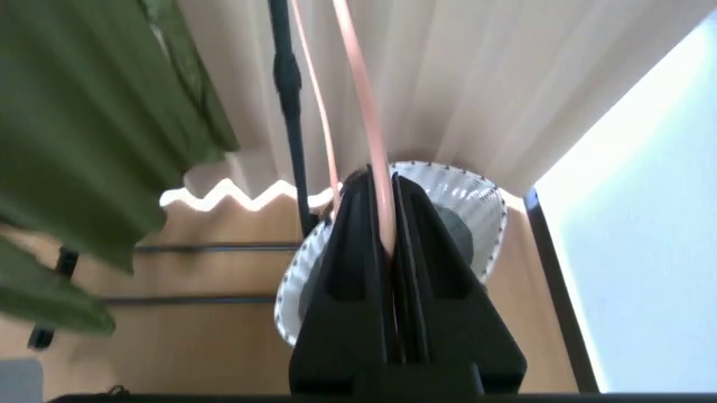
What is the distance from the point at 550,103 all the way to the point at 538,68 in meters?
0.129

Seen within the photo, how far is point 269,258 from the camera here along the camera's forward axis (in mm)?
1081

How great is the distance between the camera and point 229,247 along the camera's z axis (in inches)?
42.26

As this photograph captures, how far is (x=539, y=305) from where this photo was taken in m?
1.131

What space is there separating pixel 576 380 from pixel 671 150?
69.5 cm

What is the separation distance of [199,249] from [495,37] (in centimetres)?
93.6

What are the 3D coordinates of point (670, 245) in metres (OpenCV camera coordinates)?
(0.685, 0.091, 0.779)

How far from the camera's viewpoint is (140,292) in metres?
1.006

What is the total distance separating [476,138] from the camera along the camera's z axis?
1025 mm

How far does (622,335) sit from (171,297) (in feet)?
3.929

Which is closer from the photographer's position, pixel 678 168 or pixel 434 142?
pixel 678 168

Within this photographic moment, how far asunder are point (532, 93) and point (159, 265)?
1.095 meters

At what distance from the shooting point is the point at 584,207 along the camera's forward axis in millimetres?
1008

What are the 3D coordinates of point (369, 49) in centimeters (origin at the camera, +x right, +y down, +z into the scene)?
(3.0, -32.3, 76.2)

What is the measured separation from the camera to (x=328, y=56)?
2.459 ft

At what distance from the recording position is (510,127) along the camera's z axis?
3.222ft

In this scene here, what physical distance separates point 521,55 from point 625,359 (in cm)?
80.2

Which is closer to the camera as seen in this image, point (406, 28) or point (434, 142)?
point (406, 28)

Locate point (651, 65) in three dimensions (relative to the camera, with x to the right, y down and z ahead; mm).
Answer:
(636, -297, 770)

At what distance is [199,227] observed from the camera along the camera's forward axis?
3.573 feet
